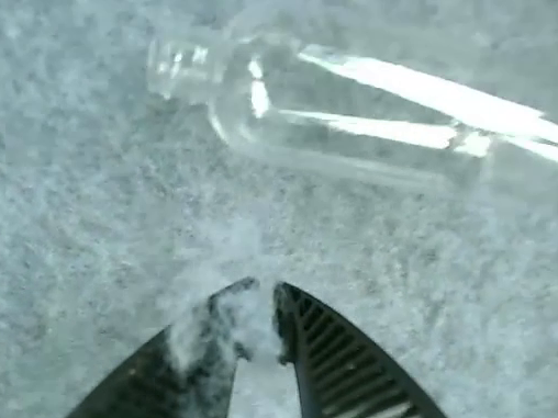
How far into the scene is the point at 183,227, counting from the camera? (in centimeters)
Maybe 15.8 centimeters.
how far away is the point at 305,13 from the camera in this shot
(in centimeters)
I'd estimate 14.8 centimeters.
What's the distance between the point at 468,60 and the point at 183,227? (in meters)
The distance is about 0.106 meters.
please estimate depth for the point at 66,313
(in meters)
Around 0.160 meters.
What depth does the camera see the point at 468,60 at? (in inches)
That's 6.2 inches.
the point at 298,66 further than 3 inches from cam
Yes.
